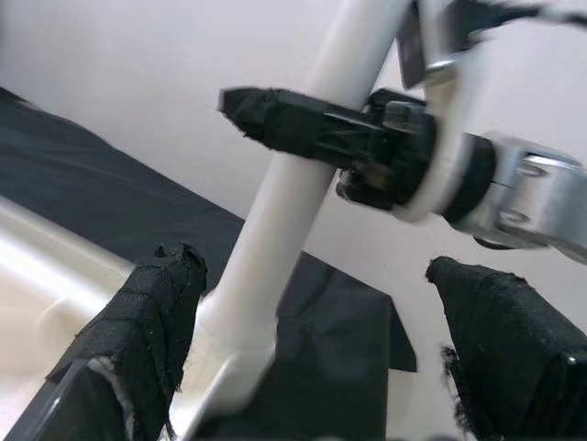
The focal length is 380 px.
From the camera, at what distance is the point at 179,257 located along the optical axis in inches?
3.51

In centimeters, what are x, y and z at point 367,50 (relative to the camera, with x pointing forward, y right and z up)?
(19.7, 3.7, 9.0)

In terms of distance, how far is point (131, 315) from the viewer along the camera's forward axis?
0.220 feet

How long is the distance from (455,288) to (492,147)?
12.4cm

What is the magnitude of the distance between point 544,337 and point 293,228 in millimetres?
169

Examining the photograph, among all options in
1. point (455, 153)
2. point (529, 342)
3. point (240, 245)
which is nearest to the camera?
point (529, 342)

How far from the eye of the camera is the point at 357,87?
200 millimetres

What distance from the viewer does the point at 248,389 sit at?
26.0 centimetres

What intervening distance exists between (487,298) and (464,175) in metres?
0.119

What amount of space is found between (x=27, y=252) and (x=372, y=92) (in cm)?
21.9

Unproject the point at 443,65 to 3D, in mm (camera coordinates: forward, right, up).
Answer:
(174, 69, 73)

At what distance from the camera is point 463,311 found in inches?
3.51

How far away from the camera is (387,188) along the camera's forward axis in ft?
0.636

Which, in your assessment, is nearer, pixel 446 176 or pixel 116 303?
pixel 116 303

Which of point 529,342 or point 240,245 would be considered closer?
point 529,342

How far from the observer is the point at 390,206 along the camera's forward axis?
202 mm

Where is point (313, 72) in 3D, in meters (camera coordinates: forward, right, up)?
(0.208, 0.009, 0.083)

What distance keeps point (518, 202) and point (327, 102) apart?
0.356 ft

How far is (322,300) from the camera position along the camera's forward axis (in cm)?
45.0

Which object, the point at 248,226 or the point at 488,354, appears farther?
the point at 248,226

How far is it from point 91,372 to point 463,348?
76mm

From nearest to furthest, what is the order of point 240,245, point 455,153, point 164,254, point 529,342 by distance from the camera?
point 529,342 < point 164,254 < point 455,153 < point 240,245

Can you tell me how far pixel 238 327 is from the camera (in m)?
0.251
